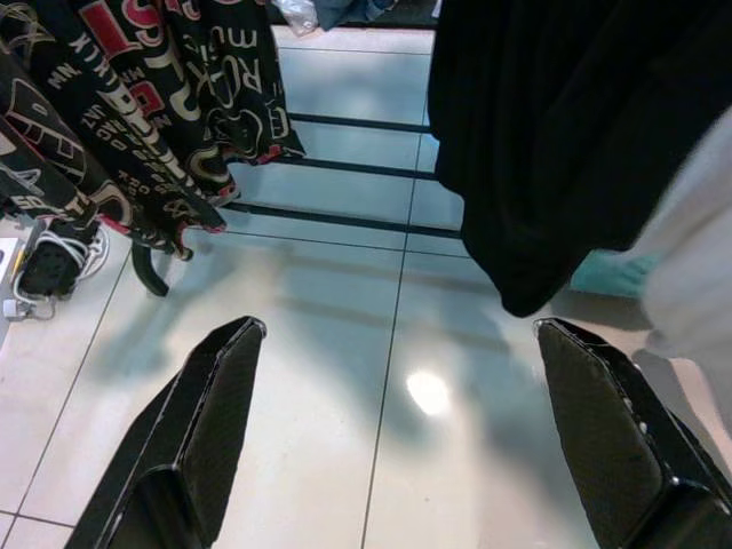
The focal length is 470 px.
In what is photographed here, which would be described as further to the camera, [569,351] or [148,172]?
[148,172]

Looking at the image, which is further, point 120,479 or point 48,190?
point 48,190

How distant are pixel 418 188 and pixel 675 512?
2.901ft

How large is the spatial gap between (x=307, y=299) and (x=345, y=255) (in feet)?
0.364

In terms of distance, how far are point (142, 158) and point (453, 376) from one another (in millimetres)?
565

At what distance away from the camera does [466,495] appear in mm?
705

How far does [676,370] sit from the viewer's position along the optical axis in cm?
75.2

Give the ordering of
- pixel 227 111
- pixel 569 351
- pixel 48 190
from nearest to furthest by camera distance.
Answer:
pixel 569 351 → pixel 48 190 → pixel 227 111

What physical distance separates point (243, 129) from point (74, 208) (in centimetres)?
29.8

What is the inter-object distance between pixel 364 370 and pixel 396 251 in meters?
0.232

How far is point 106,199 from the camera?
0.517 metres

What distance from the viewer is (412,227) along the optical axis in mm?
892

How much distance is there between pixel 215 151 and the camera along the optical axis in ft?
2.182

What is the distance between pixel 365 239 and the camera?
895 millimetres

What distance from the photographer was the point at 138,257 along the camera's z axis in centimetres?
81.3

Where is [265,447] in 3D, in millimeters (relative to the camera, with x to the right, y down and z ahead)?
(-167, 284, 751)

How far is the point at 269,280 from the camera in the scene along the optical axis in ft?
2.874

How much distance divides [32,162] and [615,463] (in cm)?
48.2

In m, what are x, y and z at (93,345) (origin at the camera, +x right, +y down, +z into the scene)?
(-0.506, 0.135, 0.851)

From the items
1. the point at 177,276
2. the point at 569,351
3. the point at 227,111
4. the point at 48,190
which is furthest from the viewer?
the point at 177,276

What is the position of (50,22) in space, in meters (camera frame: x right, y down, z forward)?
(-0.268, -0.211, 0.392)

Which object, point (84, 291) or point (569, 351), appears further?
point (84, 291)

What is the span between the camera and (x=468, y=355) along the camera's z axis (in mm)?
796
